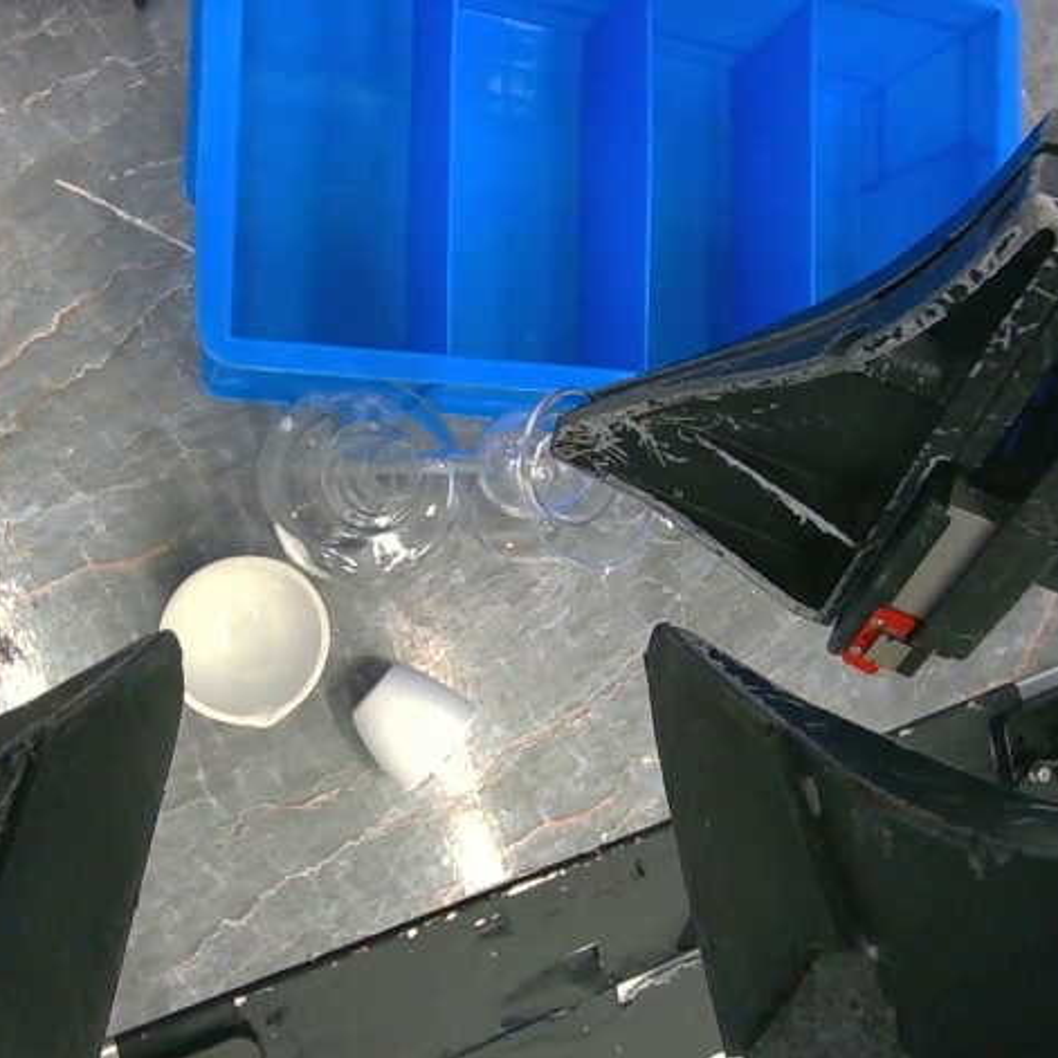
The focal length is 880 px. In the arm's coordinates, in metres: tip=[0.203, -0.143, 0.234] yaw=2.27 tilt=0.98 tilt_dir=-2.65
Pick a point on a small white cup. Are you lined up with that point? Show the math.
Small white cup: at (414, 719)
Where the gripper would land if it went straight down: (265, 623)
Gap right in the picture ~ 0.056 m
Gap up in the picture ~ -0.038 m
Picture right, in the arm's axes = (cos(yaw), sin(yaw)) = (cos(2.27), sin(2.27)) = (-0.644, 0.765)
Picture up, in the arm's axes = (-sin(yaw), cos(yaw)) = (-0.765, -0.644)
Move = gap right * picture right + gap up * picture up = 0.056 * (-0.644, 0.765) + (-0.038) * (-0.765, -0.644) = (-0.007, 0.067) m
Goal = tip + move = (0.203, -0.143) + (-0.007, 0.067) = (0.196, -0.076) m
Distance to move = sqrt((-0.007)**2 + 0.067**2) = 0.067 m
Lined up (within 0.02 m)? 0.067 >= 0.02, so no
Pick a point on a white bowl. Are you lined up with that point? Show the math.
White bowl: at (248, 618)
Where the gripper would land if it went straight down: (265, 623)
Gap right in the picture ~ -0.007 m
Gap up in the picture ~ 0.002 m
Picture right, in the arm's axes = (cos(yaw), sin(yaw)) = (cos(2.27), sin(2.27)) = (-0.644, 0.765)
Picture up, in the arm's axes = (-sin(yaw), cos(yaw)) = (-0.765, -0.644)
Move = gap right * picture right + gap up * picture up = -0.007 * (-0.644, 0.765) + 0.002 * (-0.765, -0.644) = (0.003, -0.007) m
Goal = tip + move = (0.203, -0.143) + (0.003, -0.007) = (0.206, -0.150) m
Distance to move = sqrt(0.003**2 + (-0.007)**2) = 0.008 m
Lined up (within 0.02 m)? 0.008 < 0.02, so yes
